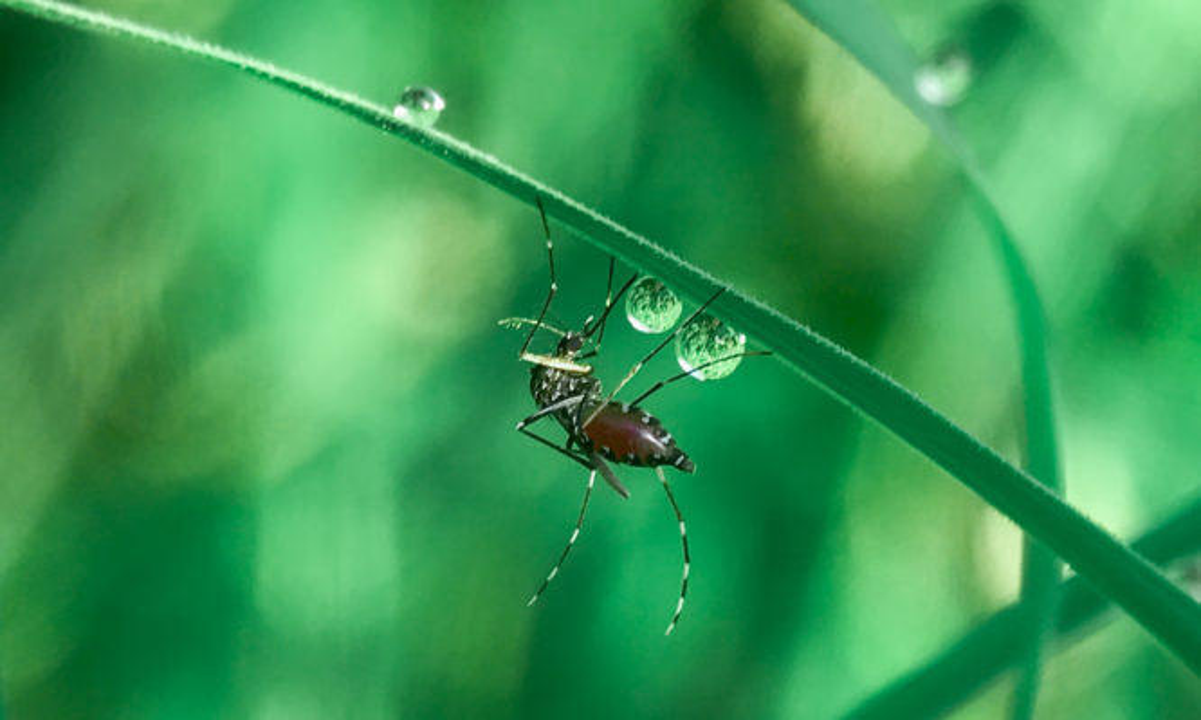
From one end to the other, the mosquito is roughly 14 millimeters.
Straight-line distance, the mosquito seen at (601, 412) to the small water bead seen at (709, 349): 6 millimeters.
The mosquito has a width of 8 millimeters.
